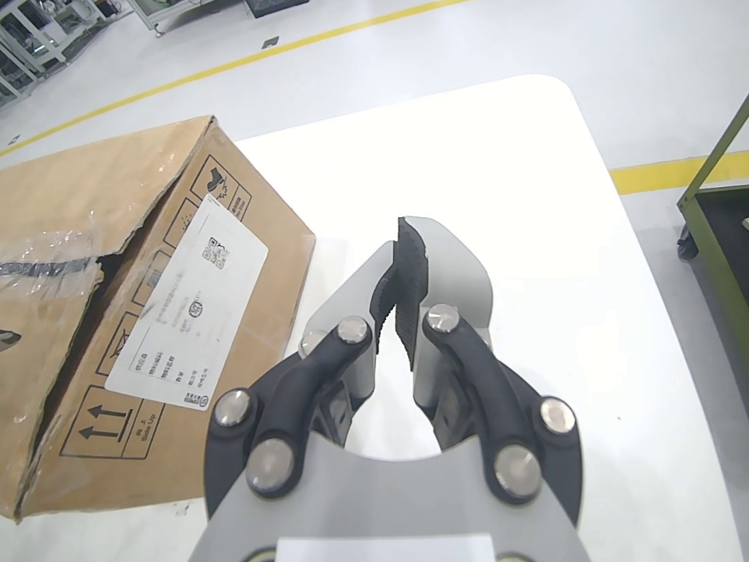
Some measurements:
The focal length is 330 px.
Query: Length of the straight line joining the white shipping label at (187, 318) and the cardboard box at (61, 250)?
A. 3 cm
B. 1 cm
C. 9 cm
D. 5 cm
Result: C
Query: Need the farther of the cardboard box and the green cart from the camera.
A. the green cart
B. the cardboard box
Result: A
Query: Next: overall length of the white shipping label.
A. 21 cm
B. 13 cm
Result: B
